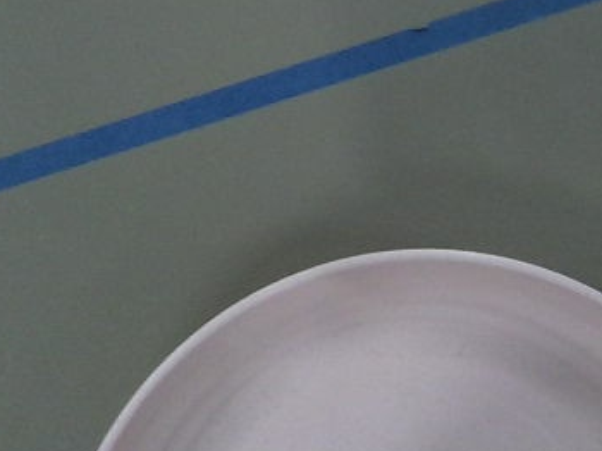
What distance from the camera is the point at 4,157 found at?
0.769ft

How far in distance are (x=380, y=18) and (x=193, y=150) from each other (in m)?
0.07

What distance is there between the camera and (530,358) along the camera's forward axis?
224 millimetres

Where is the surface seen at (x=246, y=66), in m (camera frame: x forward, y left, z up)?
(0.232, 0.016, 0.047)

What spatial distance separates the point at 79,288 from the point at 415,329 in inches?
3.80

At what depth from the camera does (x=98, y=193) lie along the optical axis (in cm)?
23.3

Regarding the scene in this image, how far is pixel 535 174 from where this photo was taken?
0.751ft

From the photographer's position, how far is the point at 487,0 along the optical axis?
22.9 cm

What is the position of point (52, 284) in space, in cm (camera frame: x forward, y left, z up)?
(23.4, 7.2, -1.7)

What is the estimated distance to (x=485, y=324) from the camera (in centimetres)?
22.2

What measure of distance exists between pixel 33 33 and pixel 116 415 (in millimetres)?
114

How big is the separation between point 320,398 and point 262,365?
0.062ft

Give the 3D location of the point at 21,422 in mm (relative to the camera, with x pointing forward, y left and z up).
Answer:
(235, 80, -56)

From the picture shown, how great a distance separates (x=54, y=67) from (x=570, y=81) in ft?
0.50

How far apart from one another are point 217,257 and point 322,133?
0.05 m

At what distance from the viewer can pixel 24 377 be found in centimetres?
23.5

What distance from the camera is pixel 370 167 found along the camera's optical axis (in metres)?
0.23

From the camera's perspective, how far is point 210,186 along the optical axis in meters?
0.23
